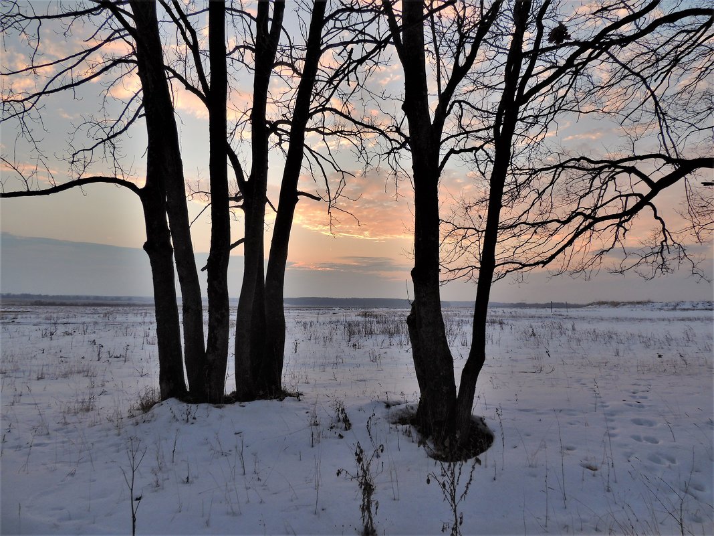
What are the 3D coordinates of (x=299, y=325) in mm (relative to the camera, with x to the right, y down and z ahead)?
(-3765, 3787, 26188)

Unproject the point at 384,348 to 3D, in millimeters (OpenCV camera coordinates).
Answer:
(998, 2887, 14305)

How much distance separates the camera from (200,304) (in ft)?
21.2

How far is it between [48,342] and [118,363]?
6.37 meters

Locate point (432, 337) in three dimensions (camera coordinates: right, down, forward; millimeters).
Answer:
(934, 864, 4938)

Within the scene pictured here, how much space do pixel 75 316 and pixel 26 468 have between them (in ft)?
125

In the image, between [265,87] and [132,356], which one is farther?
[132,356]

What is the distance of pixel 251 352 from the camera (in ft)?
21.7

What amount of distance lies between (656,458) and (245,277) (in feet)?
19.7

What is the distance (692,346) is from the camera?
44.7 ft

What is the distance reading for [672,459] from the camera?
167 inches

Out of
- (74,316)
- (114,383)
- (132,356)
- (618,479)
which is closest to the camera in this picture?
(618,479)

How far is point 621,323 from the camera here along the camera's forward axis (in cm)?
2539

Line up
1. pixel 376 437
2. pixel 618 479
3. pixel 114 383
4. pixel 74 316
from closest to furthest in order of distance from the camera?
pixel 618 479
pixel 376 437
pixel 114 383
pixel 74 316

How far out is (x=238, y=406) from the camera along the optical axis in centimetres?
590

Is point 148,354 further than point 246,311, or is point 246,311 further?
point 148,354

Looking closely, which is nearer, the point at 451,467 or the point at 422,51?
the point at 451,467

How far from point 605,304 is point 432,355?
6986 cm

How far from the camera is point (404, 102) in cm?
509

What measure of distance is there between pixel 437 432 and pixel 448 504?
3.84 feet

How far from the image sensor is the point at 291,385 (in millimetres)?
7992

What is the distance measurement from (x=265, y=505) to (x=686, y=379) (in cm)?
879

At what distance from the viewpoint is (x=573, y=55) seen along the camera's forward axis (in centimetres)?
443
